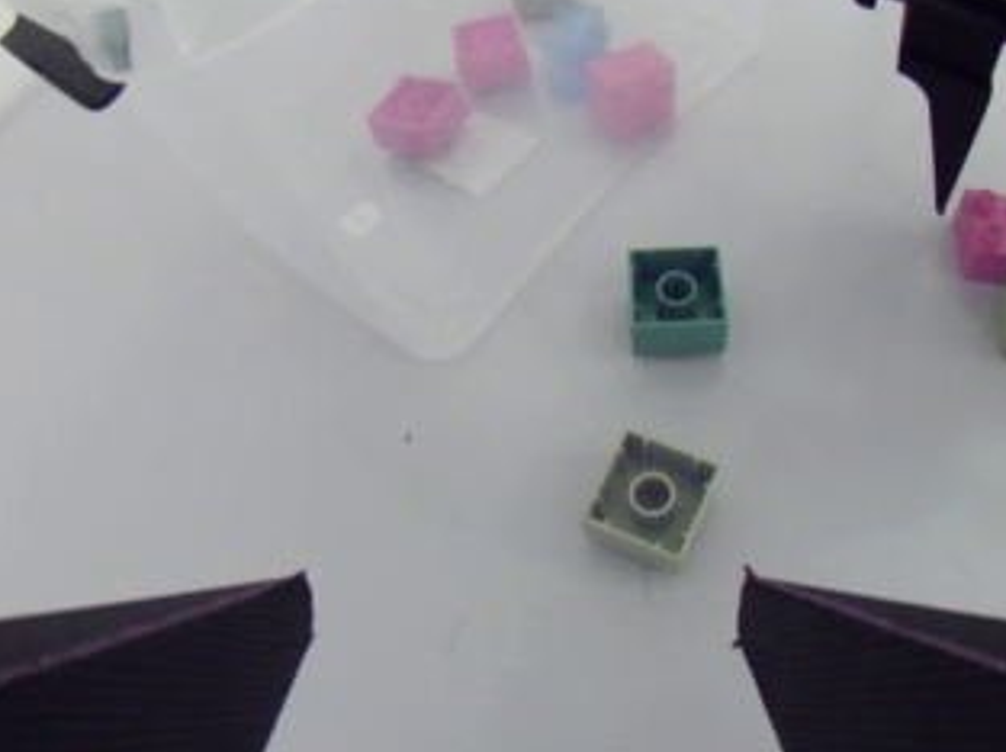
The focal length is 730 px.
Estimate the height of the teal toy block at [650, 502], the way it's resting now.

It stands 22 mm high.

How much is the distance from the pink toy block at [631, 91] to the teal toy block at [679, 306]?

Straight line: 100 mm.

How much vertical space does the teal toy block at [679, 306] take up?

It's 22 mm tall.

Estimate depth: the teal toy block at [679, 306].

232 mm, roughly.

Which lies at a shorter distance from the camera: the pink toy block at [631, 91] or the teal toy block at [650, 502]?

The closer one is the teal toy block.

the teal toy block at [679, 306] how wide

It's about 32 mm across.

